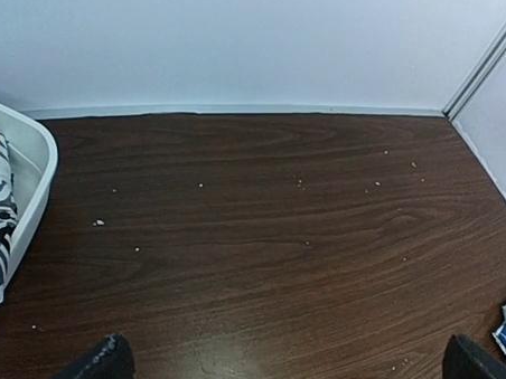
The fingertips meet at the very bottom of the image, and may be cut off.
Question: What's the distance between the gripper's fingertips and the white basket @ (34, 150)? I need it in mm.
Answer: 396 mm.

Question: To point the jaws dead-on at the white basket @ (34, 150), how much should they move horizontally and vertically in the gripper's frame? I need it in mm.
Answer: Left: 286 mm and down: 45 mm.

